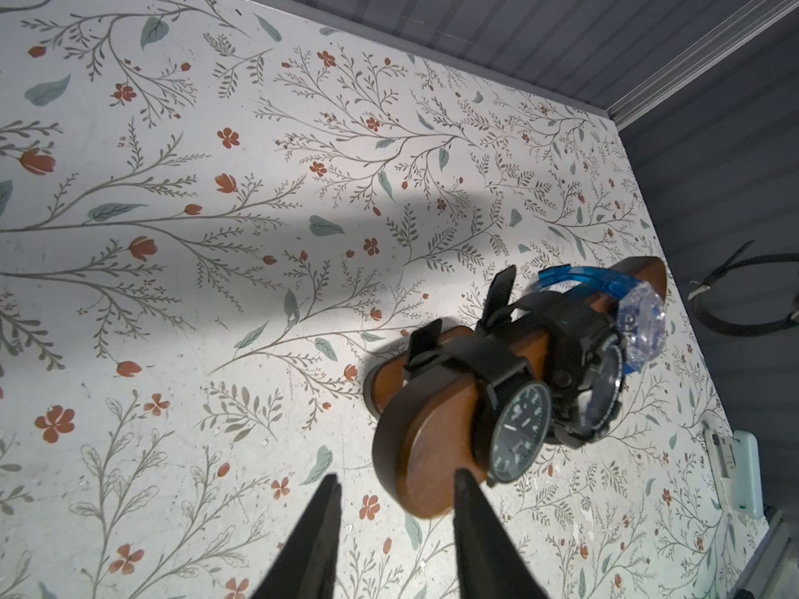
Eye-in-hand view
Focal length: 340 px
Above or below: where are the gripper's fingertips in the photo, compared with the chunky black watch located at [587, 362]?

below

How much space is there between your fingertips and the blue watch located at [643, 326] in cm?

15.7

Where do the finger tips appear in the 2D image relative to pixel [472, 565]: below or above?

above

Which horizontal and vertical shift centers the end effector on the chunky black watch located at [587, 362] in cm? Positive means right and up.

8.1, 0.3

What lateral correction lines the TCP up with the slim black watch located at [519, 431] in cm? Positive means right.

4.9

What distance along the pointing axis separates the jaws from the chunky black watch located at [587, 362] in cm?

5.1

